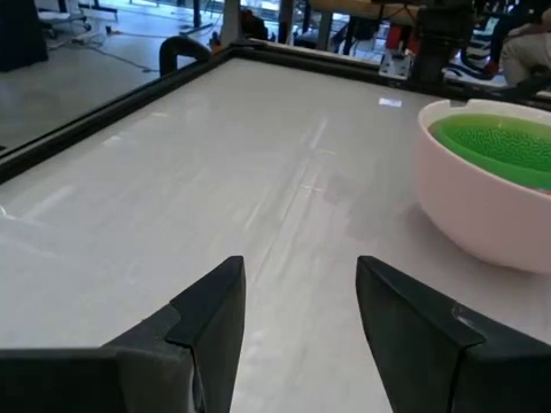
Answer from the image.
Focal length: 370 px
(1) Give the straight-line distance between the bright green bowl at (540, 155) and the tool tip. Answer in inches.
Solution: Close to 12.8 in.
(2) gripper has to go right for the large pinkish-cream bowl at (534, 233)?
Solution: yes
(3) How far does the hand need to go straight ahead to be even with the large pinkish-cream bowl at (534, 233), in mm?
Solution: About 134 mm, forward only.
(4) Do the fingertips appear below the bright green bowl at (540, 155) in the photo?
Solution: Yes.
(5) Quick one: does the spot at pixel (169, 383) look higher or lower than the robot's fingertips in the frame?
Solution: The spot at pixel (169, 383) is lower in the frame.
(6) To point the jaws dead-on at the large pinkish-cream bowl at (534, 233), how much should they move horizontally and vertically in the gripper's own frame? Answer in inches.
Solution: You'd move 6.7 in to the right and 1.8 in down.
